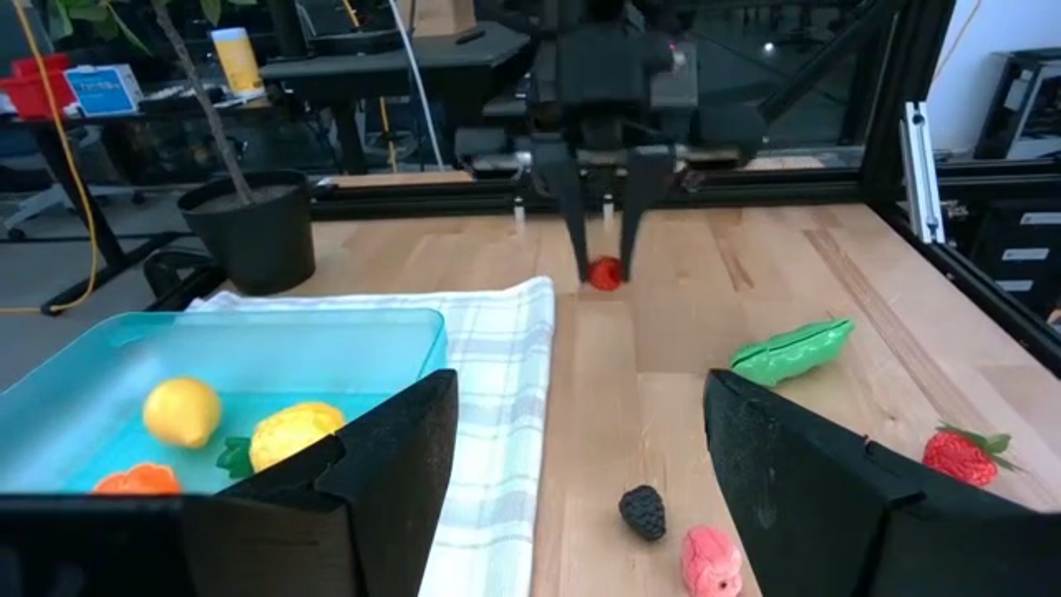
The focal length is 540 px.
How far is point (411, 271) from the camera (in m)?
0.559
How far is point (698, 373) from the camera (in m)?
0.388
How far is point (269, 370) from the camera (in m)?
0.394
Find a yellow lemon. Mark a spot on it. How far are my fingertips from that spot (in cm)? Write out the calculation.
Where the fingertips would meet: at (585, 398), depth ≈ 11.0 cm
Yellow lemon: at (183, 407), depth ≈ 33.7 cm
Forward = object depth − fingertip depth = 33.7 − 11.0 = 22.7 cm
Right of the fingertips ≈ -23.3 cm
Down from the fingertips ≈ 4.6 cm
Distance = √(forward² + right² + down²) = √(22.7² + (-23.3)² + 4.6²) = 32.9 cm
